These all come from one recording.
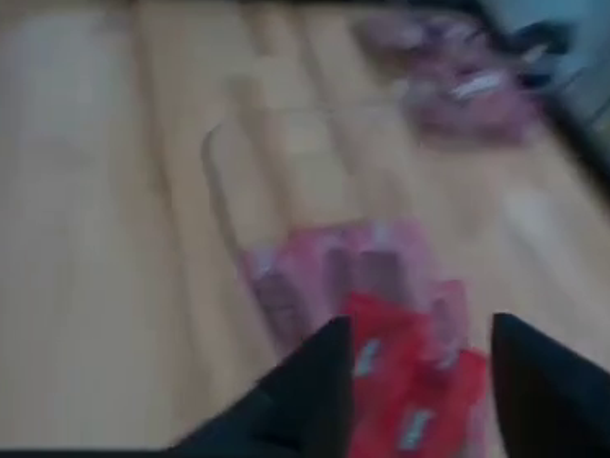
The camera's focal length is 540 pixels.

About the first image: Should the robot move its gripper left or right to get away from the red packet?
Left.
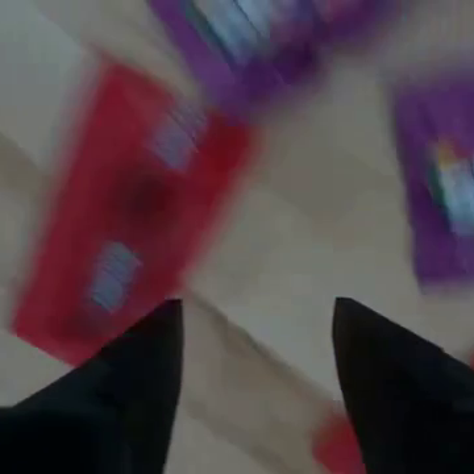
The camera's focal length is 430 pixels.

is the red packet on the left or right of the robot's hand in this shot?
Left.
